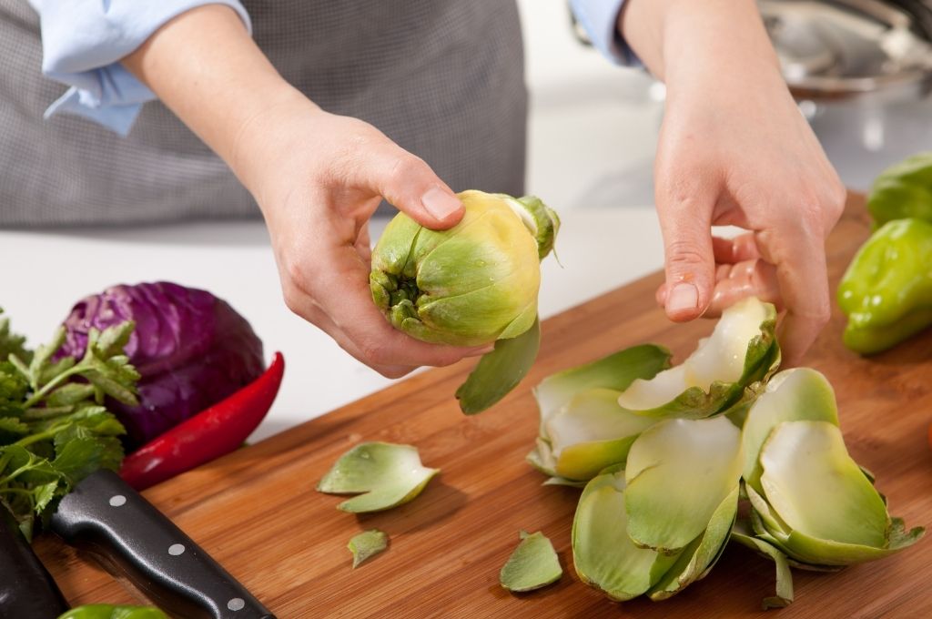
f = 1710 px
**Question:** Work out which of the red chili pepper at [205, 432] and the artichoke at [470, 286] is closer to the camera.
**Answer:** The artichoke

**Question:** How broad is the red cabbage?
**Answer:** 0.099 metres

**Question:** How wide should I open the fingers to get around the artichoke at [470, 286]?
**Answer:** 0.070 metres

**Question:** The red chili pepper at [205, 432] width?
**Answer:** 0.023 metres

